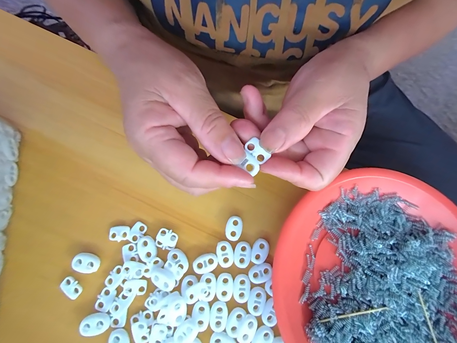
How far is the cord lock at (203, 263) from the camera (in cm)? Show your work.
Opposite edges: (192, 263), (218, 263)
True size ≈ 2.2 cm
Size in the image = 218 - 192 = 26 px
Focal length ≈ 200 px
Distance from the camera = focal length · true size / size in the image = 200 · 2.2 / 26 = 16.9 cm
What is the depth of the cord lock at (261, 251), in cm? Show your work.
Opposite edges: (263, 238), (256, 264)
True size ≈ 2.4 cm
Size in the image = √((263 - 256)² + (264 - 238)²) = 27 px
Distance from the camera = focal length · true size / size in the image = 200 · 2.4 / 27 = 17.8 cm
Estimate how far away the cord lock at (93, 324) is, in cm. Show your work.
Opposite edges: (79, 324), (110, 324)
True size ≈ 2.5 cm
Size in the image = 110 - 79 = 31 px
Distance from the camera = focal length · true size / size in the image = 200 · 2.5 / 31 = 16.1 cm
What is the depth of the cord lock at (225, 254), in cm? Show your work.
Opposite edges: (221, 240), (228, 267)
True size ≈ 2.5 cm
Size in the image = √((228 - 221)² + (267 - 240)²) = 28 px
Distance from the camera = focal length · true size / size in the image = 200 · 2.5 / 28 = 17.9 cm
